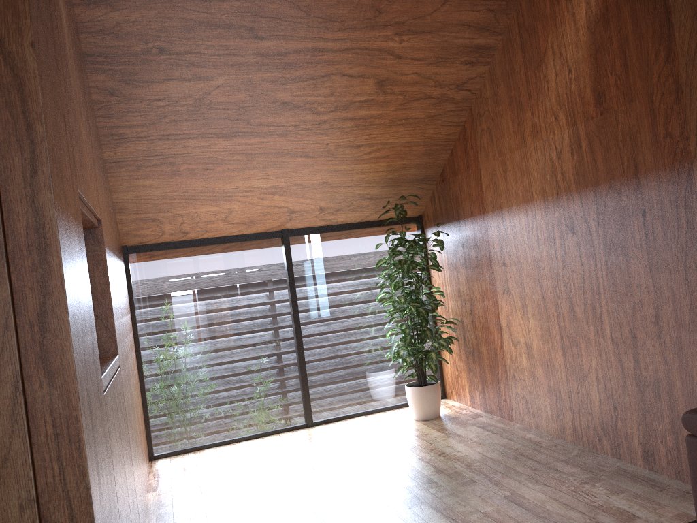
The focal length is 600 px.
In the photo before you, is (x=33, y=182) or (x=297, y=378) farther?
(x=297, y=378)

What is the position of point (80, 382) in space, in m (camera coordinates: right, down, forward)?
(-0.71, 0.30, 1.55)

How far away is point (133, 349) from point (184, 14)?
2208mm

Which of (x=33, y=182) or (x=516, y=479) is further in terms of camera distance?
(x=516, y=479)

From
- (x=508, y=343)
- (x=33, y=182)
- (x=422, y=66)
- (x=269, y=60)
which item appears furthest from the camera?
(x=508, y=343)

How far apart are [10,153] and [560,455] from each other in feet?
9.90

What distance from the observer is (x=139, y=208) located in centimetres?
407

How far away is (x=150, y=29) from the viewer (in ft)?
9.87

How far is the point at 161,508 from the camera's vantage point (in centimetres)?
334

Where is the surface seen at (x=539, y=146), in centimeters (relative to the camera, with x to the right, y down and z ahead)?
(104, -68, 348)

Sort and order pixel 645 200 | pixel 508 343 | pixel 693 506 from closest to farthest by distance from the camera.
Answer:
pixel 693 506 < pixel 645 200 < pixel 508 343

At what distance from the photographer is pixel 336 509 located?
9.84ft

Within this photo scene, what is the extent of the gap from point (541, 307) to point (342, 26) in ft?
6.55

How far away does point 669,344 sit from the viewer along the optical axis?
9.03ft

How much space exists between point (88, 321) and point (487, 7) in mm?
2789

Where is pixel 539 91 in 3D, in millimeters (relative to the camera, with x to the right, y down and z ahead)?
(1026, -982, 3420)

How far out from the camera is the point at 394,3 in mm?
3272

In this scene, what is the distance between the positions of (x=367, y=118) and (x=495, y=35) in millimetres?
930

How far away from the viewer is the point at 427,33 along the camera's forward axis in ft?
11.5

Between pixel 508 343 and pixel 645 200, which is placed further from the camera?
pixel 508 343

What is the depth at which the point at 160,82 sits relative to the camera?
3.28 m

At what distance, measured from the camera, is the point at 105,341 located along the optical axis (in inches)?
111

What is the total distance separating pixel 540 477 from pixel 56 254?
2.55 meters
